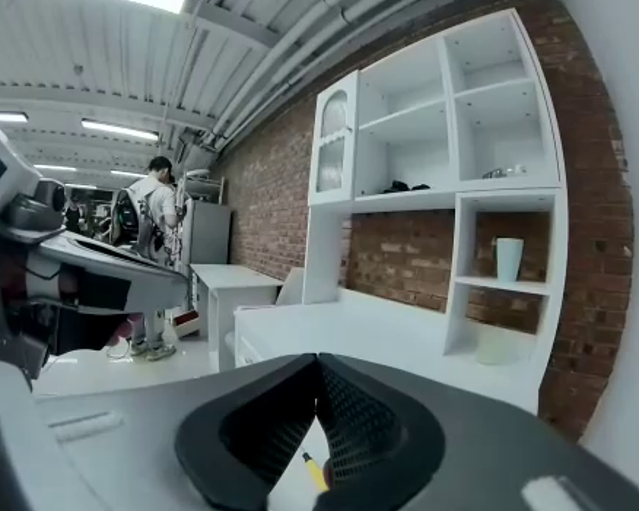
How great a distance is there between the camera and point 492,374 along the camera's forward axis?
18.52 inches

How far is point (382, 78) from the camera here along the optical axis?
0.895 meters

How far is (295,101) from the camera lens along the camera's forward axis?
197.6 cm

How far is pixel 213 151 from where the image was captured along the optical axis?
11.631ft

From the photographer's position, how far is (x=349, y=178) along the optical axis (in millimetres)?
913

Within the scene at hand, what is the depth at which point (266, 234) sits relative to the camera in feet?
7.290

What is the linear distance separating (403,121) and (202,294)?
230.2 centimetres

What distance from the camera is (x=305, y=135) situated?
1.791m

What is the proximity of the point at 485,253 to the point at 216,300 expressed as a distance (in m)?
1.637

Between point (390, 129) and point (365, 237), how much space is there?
597 millimetres

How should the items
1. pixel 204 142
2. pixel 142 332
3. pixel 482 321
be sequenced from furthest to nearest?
pixel 204 142, pixel 142 332, pixel 482 321

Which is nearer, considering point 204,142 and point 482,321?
point 482,321

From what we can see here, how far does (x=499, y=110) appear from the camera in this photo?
1.839 ft

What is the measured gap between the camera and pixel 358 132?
90.2cm

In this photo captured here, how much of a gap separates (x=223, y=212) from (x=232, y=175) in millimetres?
722

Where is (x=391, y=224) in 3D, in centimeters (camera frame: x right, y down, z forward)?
(37.9, -16.5, 112.5)

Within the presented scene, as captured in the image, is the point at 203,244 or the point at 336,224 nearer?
the point at 336,224

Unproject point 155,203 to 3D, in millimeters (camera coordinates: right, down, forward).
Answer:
(-1352, -428, 1559)

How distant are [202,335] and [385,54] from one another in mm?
3041

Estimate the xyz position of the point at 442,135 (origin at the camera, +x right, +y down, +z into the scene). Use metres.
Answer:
(0.535, -0.523, 0.820)

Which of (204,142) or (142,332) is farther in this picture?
(204,142)

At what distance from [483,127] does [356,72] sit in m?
0.646

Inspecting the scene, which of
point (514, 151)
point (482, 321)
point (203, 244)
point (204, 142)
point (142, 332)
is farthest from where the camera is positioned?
point (204, 142)
